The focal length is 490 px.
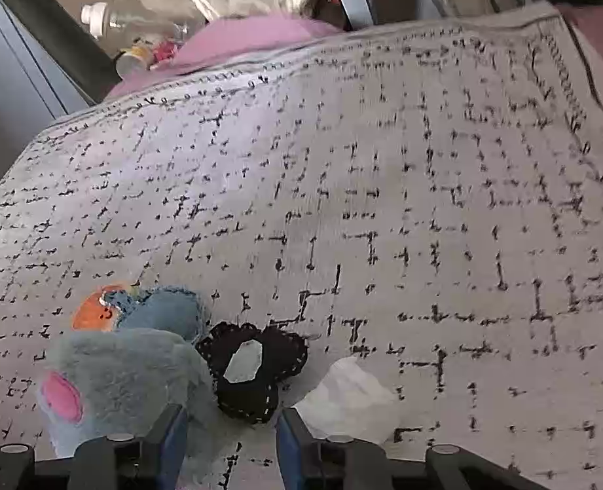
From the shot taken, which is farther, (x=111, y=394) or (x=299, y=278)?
(x=299, y=278)

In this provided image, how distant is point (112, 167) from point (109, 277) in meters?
0.18

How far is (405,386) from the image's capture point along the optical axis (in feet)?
0.78

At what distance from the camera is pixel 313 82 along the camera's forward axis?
503 mm

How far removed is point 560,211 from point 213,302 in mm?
240

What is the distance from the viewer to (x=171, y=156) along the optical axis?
499 mm

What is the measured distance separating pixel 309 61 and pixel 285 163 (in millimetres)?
194

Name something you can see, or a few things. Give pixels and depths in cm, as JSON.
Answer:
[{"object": "orange burger toy", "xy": [93, 310], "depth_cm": 30.9}, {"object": "grey plush", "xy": [120, 385], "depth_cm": 18.5}]

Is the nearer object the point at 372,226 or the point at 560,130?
the point at 372,226

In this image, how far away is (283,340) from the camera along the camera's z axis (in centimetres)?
25.6

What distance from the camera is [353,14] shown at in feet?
2.47

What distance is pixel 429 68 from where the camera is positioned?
464mm

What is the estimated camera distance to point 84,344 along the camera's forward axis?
192 mm

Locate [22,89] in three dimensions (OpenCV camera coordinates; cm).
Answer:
(-82.9, -50.3, 127.0)

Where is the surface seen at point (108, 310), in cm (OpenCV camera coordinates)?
(-12.8, 4.2, 30.5)

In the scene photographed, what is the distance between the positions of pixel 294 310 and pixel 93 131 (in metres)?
0.44

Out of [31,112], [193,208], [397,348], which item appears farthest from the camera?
[31,112]

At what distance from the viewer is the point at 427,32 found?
1.699 feet
